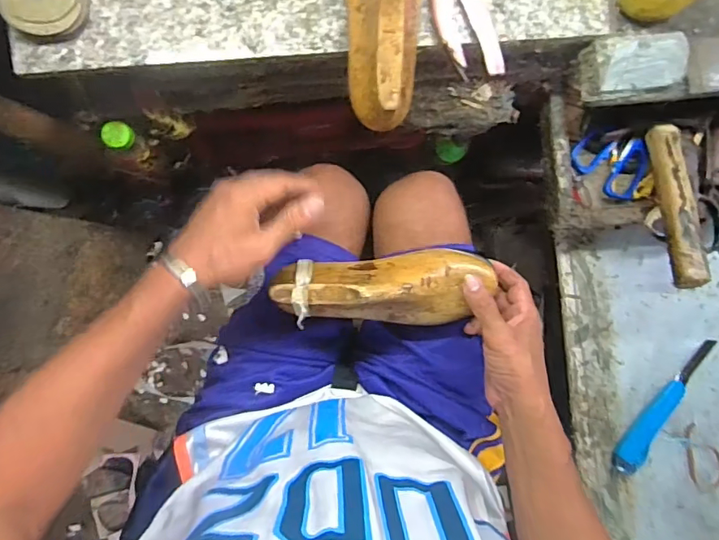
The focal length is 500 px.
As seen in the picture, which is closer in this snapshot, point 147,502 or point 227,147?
point 147,502

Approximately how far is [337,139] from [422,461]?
786 millimetres

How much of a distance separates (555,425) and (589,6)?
412 millimetres

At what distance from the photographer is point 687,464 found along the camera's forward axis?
700 mm

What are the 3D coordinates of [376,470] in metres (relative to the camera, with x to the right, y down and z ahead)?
(0.015, 0.172, 0.433)

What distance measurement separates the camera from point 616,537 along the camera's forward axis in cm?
69.1

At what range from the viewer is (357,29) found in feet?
1.477

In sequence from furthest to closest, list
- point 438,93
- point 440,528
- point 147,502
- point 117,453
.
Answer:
point 117,453 → point 438,93 → point 147,502 → point 440,528

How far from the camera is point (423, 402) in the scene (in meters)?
0.579

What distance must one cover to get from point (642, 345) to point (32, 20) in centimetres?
79.1

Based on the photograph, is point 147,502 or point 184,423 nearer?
point 147,502

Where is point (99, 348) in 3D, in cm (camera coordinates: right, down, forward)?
(-20.8, 6.3, 40.3)

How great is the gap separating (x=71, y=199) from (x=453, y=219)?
33.67 inches

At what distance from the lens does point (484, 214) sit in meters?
1.005

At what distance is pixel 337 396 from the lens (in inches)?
22.90

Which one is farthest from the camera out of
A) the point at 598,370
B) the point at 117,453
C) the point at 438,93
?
the point at 117,453

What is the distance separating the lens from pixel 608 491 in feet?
2.262

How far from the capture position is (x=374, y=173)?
110.6 cm

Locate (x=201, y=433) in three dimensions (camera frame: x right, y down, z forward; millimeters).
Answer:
(-170, 175, 543)

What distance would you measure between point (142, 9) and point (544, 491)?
58.7 cm

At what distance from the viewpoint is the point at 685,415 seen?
0.698 meters

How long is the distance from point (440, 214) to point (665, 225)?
0.862ft

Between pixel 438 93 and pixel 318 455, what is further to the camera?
pixel 438 93
